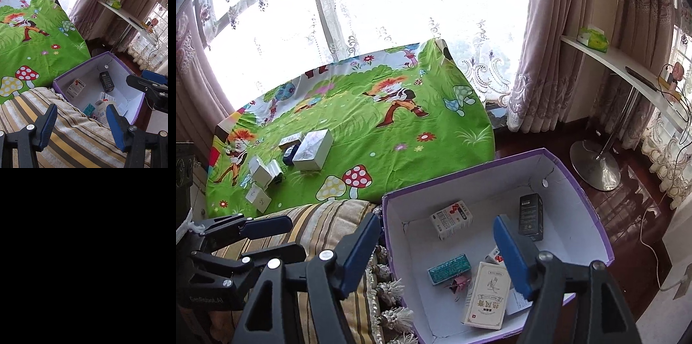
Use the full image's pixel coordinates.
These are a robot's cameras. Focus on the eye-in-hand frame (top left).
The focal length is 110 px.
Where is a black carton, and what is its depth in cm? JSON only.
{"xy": [106, 82], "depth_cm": 46.8}
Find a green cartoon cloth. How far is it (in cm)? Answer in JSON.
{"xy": [20, 46], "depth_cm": 30.2}
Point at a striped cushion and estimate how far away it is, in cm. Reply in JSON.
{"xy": [65, 141], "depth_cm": 11.7}
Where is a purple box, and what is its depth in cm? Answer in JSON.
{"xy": [81, 66], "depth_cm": 35.6}
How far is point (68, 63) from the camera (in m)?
0.337
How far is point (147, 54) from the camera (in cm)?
141.8
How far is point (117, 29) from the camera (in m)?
1.492
